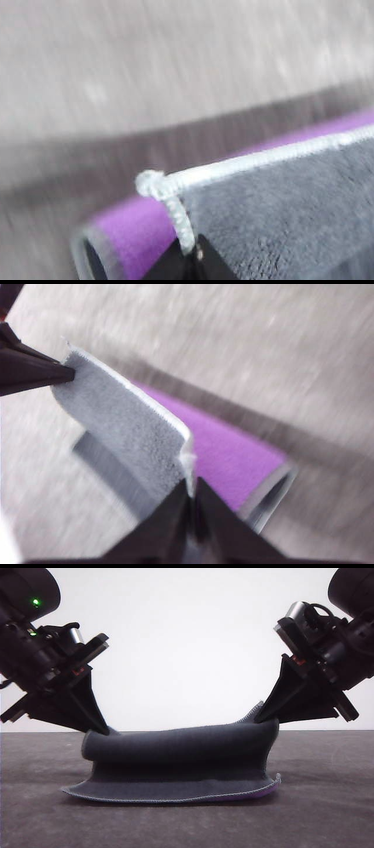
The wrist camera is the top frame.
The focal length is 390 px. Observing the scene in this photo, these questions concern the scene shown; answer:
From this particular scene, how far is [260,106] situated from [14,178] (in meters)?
0.144

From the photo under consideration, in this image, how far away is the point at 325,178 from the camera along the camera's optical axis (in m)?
0.200

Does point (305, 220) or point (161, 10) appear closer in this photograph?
point (305, 220)

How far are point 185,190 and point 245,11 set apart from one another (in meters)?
0.149

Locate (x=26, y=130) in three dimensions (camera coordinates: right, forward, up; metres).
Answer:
(-0.069, 0.168, 0.004)

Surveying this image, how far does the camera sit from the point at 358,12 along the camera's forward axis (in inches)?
12.28

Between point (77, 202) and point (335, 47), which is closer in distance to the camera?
point (77, 202)

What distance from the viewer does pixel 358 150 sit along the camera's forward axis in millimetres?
217

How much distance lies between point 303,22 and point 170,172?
15.5 centimetres

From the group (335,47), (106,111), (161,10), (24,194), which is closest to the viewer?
(24,194)

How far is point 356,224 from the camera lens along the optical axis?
0.698 ft

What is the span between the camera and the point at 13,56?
17.3cm

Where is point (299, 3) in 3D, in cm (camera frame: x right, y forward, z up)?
(7.9, 27.8, 9.7)

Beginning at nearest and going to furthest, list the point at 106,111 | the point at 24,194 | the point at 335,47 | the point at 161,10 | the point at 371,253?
the point at 24,194 < the point at 106,111 < the point at 161,10 < the point at 371,253 < the point at 335,47

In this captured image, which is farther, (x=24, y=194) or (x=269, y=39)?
(x=269, y=39)

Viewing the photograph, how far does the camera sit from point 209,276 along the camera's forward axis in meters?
0.096

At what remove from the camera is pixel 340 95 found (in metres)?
0.278

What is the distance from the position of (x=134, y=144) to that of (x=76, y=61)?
4.8 cm

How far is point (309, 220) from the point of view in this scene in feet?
0.624

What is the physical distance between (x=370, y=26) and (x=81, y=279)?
0.288 metres

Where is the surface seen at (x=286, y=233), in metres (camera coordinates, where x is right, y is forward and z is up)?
(0.047, 0.179, -0.044)

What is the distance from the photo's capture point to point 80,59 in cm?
18.8

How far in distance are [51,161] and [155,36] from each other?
8.8 cm
